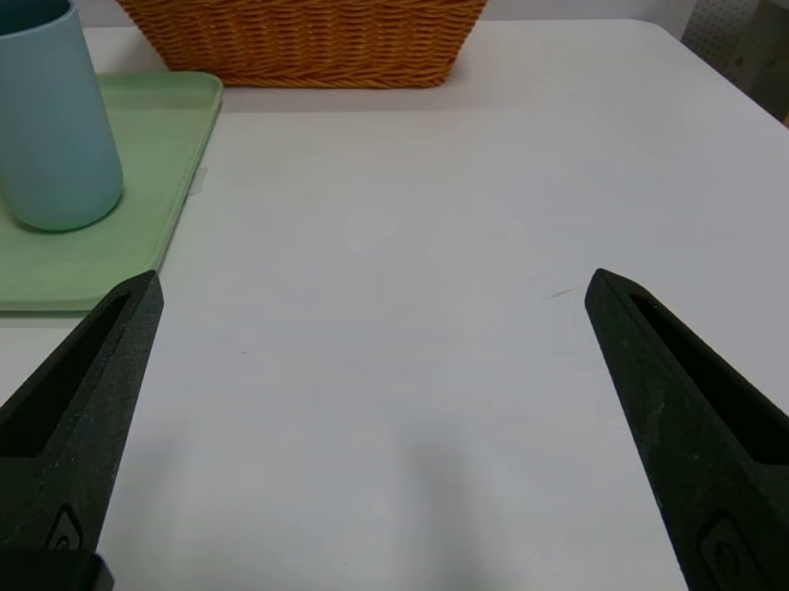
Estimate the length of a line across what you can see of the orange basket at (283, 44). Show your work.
True size: about 23.4 cm
Edge pixels: (151, 44), (462, 44)
Size in the image = 462 - 151 = 311 px
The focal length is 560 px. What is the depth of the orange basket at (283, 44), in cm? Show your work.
Distance = focal length * true size / size in the image = 560 * 23.4 / 311 = 42.1 cm
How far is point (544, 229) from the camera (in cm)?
30.3
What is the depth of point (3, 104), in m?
0.249
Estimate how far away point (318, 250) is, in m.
0.296
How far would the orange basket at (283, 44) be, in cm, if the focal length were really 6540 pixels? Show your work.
Distance = focal length * true size / size in the image = 6540 * 23.4 / 311 = 492.1 cm
